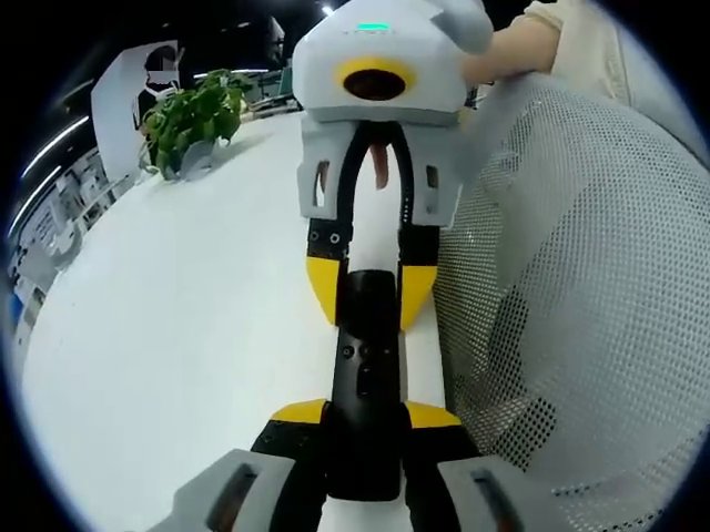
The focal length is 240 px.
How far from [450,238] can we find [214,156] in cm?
63.9

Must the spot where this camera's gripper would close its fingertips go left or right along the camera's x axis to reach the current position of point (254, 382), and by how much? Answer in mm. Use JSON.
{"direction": "left", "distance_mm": 71}

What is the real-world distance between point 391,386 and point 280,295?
11.5cm

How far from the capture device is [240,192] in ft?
1.044

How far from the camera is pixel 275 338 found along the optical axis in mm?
155

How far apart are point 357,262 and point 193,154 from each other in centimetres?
51.4

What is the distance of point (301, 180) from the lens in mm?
117

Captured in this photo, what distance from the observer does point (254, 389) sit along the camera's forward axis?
0.129 metres

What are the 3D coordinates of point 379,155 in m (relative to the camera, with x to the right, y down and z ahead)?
(0.009, -0.095, 0.152)

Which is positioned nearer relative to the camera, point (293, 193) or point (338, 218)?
point (338, 218)

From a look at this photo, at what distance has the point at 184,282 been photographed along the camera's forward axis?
0.191m

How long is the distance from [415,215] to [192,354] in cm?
18.8

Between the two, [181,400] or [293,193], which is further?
[293,193]

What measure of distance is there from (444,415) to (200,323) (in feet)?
0.627

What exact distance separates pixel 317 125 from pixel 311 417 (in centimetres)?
14.3

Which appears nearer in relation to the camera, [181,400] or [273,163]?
[181,400]

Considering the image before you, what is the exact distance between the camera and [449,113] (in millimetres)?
81

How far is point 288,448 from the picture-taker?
61 mm

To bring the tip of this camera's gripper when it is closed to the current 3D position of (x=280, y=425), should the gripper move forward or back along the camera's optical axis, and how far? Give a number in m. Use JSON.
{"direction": "back", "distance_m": 0.050}

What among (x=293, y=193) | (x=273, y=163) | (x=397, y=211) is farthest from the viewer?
(x=273, y=163)

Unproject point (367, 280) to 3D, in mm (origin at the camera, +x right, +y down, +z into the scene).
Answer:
(1, -3, 163)

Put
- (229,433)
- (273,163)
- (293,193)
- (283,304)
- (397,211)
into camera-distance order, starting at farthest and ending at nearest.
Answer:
(273,163)
(293,193)
(397,211)
(283,304)
(229,433)

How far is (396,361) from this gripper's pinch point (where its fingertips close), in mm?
21

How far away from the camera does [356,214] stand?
0.841ft

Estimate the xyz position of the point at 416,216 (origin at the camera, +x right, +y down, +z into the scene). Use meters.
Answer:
(0.027, -0.037, 0.121)

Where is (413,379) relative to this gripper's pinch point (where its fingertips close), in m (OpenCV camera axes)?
(0.031, 0.007, 0.010)

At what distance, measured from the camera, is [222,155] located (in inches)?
20.46
